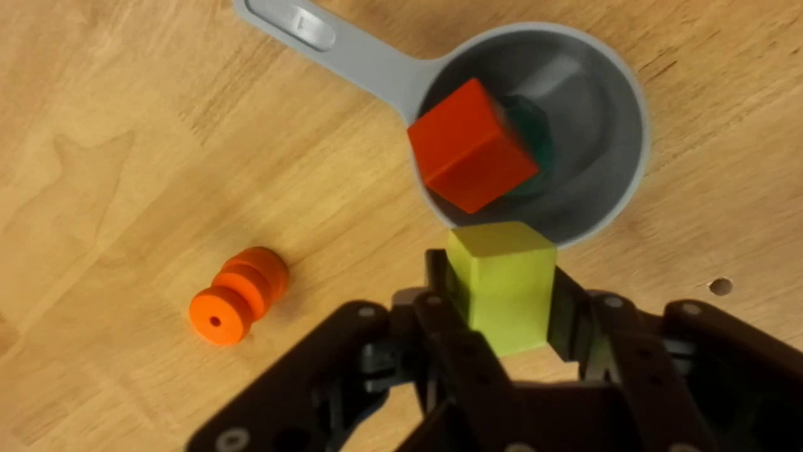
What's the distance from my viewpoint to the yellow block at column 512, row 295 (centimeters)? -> 14.2 cm
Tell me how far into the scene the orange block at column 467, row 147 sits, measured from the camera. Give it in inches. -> 6.1 in
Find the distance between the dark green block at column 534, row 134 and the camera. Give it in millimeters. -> 199 mm
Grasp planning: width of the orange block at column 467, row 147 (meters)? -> 0.033 m
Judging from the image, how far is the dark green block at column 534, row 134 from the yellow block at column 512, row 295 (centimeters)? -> 8.7 cm
